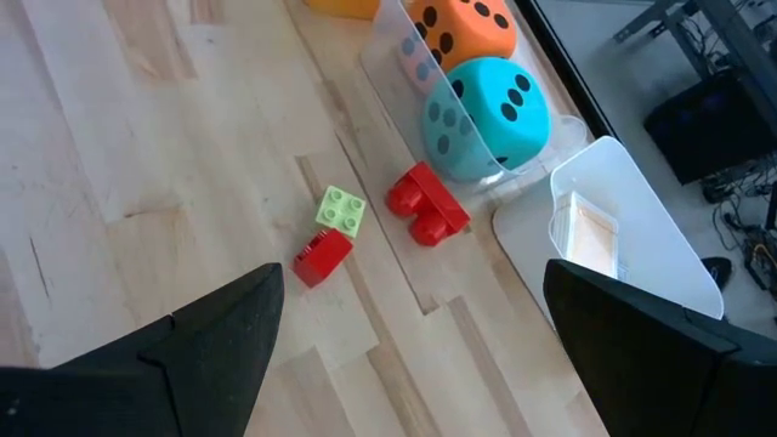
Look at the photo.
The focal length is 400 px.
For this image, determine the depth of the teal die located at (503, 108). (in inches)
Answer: 12.2 inches
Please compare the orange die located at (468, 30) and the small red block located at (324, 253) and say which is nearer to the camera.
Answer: the small red block
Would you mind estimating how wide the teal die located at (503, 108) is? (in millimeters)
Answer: 108 millimeters
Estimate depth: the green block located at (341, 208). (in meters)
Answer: 0.289 meters
